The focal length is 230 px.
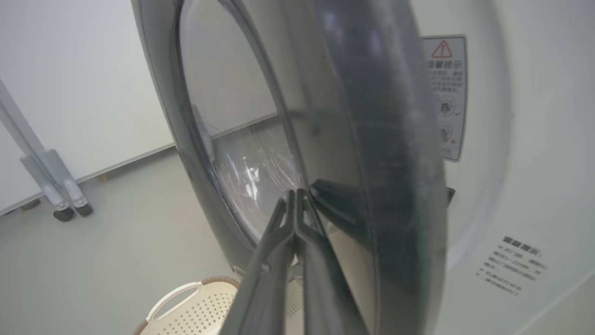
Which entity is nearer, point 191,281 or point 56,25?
point 191,281

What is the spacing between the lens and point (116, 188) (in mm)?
948

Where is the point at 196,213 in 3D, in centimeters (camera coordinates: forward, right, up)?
(83.7, -36.3, -17.2)

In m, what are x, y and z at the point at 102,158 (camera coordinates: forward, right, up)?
(1.043, -0.894, 0.035)

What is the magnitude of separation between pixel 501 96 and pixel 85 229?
1086 mm

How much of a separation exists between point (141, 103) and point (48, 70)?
0.334 meters

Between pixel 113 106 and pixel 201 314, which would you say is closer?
pixel 201 314

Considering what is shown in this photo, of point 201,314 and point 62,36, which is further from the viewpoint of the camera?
point 62,36

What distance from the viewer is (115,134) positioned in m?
1.044

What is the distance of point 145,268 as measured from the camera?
2.140 ft

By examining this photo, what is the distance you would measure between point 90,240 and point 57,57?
26.42 inches

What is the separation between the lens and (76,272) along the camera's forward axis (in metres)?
0.630

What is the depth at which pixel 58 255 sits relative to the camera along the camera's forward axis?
674 millimetres

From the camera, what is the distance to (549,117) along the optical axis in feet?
0.373

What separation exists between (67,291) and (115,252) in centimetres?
14.1

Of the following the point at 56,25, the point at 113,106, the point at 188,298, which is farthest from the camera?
the point at 113,106

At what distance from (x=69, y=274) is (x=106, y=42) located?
33.32 inches

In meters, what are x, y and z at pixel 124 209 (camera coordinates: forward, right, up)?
(0.852, -0.646, -0.162)

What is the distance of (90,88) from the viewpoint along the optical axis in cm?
90.6

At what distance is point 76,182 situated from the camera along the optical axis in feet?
3.147

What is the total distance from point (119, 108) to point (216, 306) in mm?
976

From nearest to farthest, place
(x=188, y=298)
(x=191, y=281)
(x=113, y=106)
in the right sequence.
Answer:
(x=188, y=298) < (x=191, y=281) < (x=113, y=106)

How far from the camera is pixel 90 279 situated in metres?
0.614
